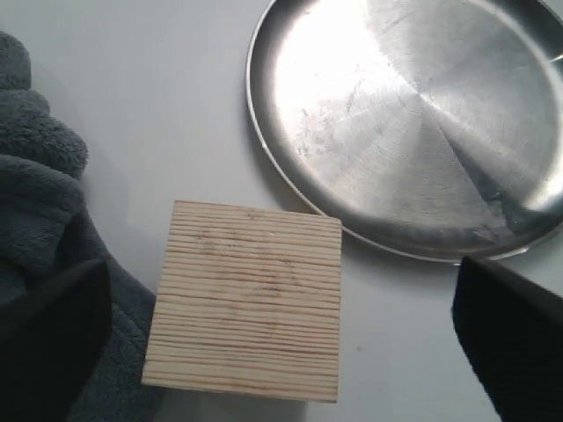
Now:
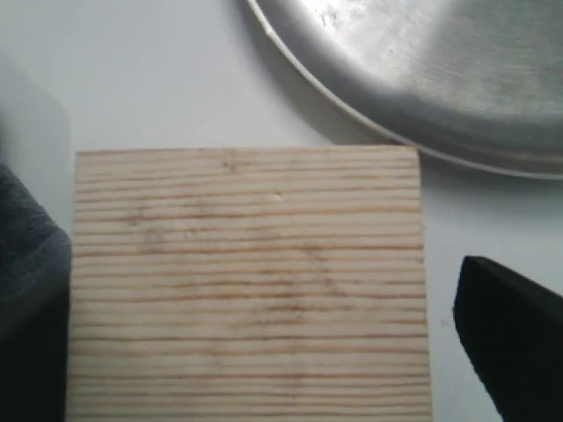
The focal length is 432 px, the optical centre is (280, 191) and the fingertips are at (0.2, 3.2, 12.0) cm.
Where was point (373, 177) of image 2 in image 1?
[320, 230]
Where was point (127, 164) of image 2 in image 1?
[199, 209]
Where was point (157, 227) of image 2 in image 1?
[211, 241]
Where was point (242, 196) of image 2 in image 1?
[255, 231]
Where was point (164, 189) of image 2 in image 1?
[217, 223]
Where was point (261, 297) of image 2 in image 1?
[259, 282]
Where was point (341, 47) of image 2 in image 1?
[309, 168]
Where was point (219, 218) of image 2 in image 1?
[243, 241]
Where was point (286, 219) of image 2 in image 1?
[275, 245]
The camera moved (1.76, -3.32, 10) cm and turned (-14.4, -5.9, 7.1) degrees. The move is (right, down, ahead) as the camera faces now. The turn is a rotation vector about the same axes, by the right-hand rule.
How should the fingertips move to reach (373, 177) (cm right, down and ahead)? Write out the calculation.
In image 1: (320, 230)
Lens distortion: small
Without the rotation = (320, 230) rotated by (14.4, 5.9, -7.1) degrees = (364, 112)
Parallax in y = 112 - 177 = -65 px
Pixels from centre = 112 - 191 = -79 px
Depth = (focal length * move down - pixels from centre * move ahead) / parallax = (432 * (-3.32) - (-79) * 10) / (-65) = (-1434.24 - (-790)) / (-65) = -644.24 / (-65) = 9.9 cm
Right of the camera = (x - centre x) * depth / focal length = (373 - 280) * 9.9 / 432 = 2.1 cm
Down from the camera = (y - centre y) * depth / focal length = (177 - 191) * 9.9 / 432 = -0.3 cm
From the fingertips = (right, down, depth) - fingertips = (2.1, -0.3, 9.9) - (0.2, 3.2, 12.0) = (1.9, -3.5, -2.1) cm
Between the fingers? no
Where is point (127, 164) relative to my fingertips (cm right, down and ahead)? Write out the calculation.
In image 1: (199, 209)
Lens distortion: small
Without the rotation = (199, 209) rotated by (14.4, 5.9, -7.1) degrees = (239, 107)
Parallax in x = 239 - 127 = 112 px
Pixels from centre = 239 - 280 = -41 px
Depth = (focal length * move right - pixels from centre * move ahead) / parallax = (432 * 1.76 - (-41) * 10) / 112 = (760.32 - (-410)) / 112 = 1170.32 / 112 = 10.4 cm
Right of the camera = (x - centre x) * depth / focal length = (127 - 280) * 10.4 / 432 = -3.7 cm
Down from the camera = (y - centre y) * depth / focal length = (164 - 191) * 10.4 / 432 = -0.7 cm
From the fingertips = (right, down, depth) - fingertips = (-3.7, -0.7, 10.4) - (0.2, 3.2, 12.0) = (-3.9, -3.9, -1.6) cm
Between the fingers? no
